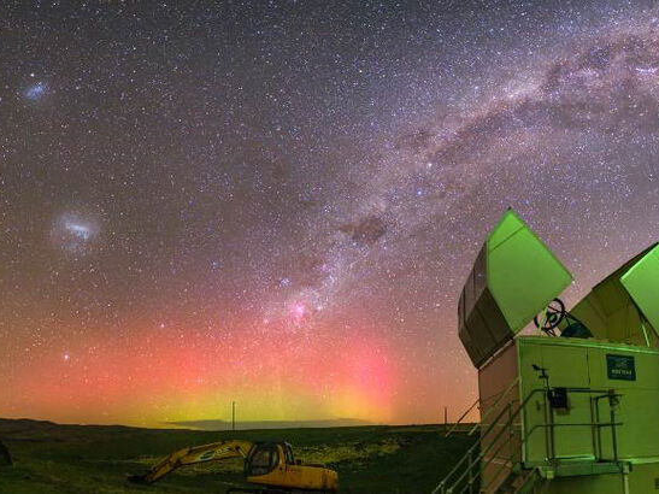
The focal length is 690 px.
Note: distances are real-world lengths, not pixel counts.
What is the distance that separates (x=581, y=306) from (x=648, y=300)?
9.79 ft

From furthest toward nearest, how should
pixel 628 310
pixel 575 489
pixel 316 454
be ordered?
pixel 316 454 → pixel 628 310 → pixel 575 489

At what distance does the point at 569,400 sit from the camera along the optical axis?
13687 mm

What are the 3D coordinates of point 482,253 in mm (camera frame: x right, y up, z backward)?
(3257, -143, -14540)

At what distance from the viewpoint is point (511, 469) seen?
540 inches

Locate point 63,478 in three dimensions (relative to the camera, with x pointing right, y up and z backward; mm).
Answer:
(-14080, -12301, -37263)

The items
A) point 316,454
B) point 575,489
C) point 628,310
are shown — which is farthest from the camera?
point 316,454

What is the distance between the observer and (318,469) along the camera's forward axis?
79.2 ft

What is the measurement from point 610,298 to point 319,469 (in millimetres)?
12196

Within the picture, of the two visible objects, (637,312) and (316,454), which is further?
(316,454)

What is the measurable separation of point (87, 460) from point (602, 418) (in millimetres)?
74659

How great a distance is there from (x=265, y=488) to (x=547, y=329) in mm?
12674

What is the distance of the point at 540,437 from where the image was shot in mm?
13412

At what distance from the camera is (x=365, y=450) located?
6369 cm

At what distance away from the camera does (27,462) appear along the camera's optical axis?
43.3 m

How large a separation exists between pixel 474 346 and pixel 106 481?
95.9 feet

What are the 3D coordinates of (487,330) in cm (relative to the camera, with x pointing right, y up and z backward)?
(361, -192, -1563)

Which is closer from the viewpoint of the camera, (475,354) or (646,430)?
(646,430)

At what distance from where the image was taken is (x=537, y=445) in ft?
43.9

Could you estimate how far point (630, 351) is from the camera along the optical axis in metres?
14.4

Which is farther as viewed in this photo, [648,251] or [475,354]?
[475,354]

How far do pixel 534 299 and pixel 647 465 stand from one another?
4.17 metres

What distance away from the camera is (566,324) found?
16522 mm
